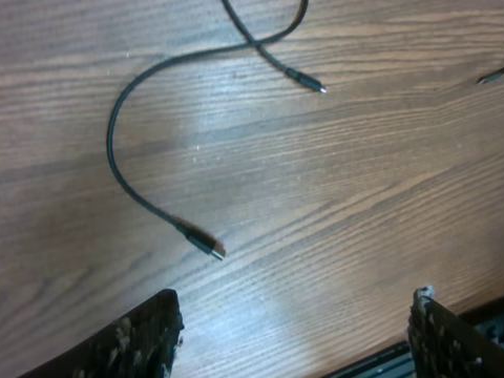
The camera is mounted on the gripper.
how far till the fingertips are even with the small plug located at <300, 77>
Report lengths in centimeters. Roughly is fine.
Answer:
25 centimeters
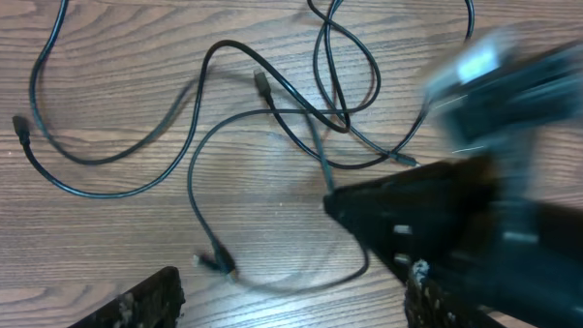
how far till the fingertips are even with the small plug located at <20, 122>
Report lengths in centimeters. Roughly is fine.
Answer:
23 centimeters
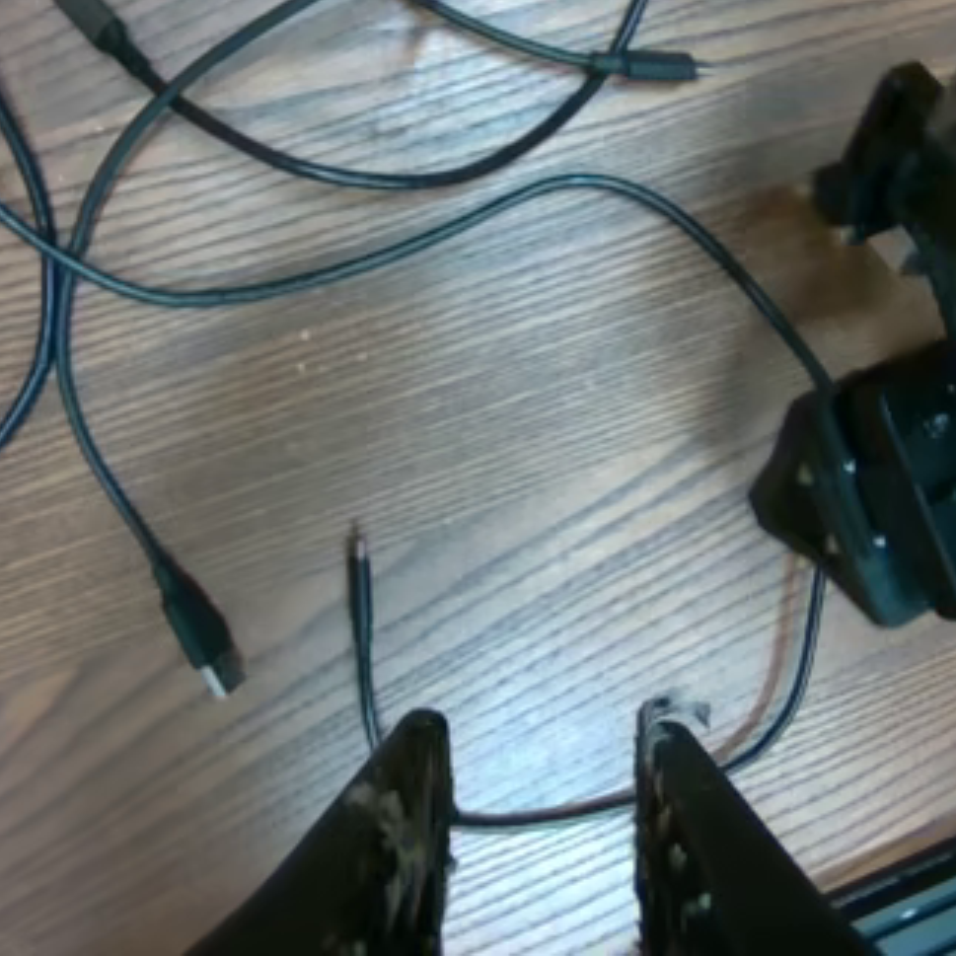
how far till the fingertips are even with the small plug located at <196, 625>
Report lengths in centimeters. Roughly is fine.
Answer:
19 centimeters
